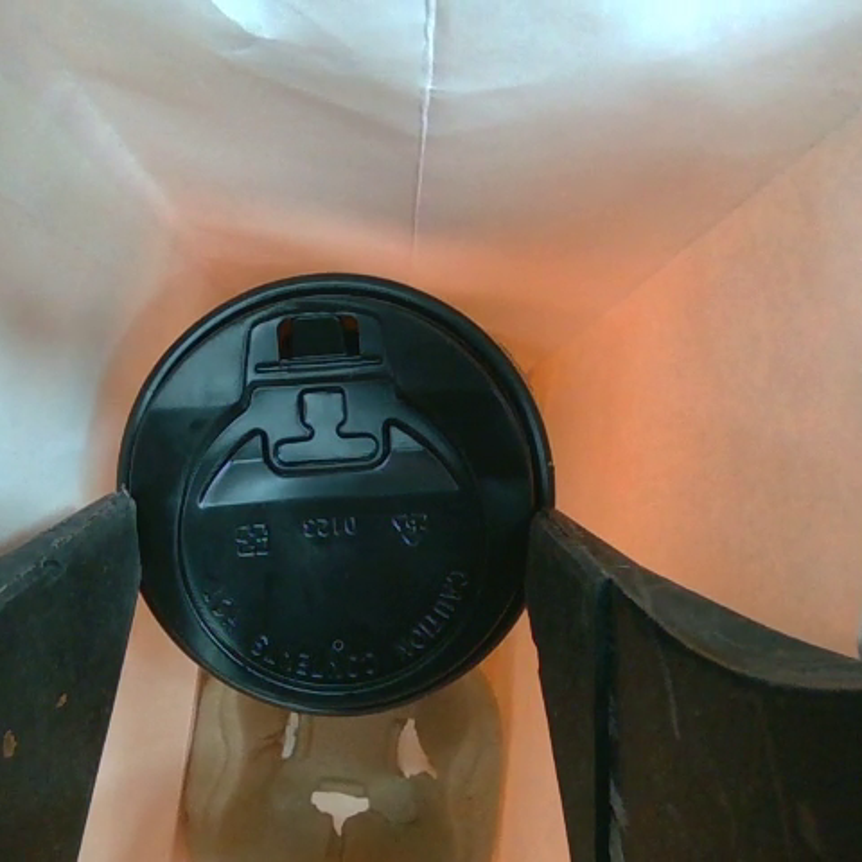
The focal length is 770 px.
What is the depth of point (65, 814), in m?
0.112
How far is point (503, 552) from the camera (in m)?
0.146
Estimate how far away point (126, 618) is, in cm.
13.9
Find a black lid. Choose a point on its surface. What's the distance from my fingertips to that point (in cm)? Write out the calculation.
Where the fingertips would meet: pixel (331, 520), depth ≈ 14.9 cm
Black lid: pixel (334, 453), depth ≈ 14.6 cm
Ahead = object depth − fingertip depth = 14.6 − 14.9 = -0.3 cm
Right of the fingertips ≈ 0.1 cm
Down from the fingertips ≈ -1.3 cm
Straight-line distance = √(ahead² + right² + down²) = √((-0.3)² + 0.1² + (-1.3)²) = 1.3 cm
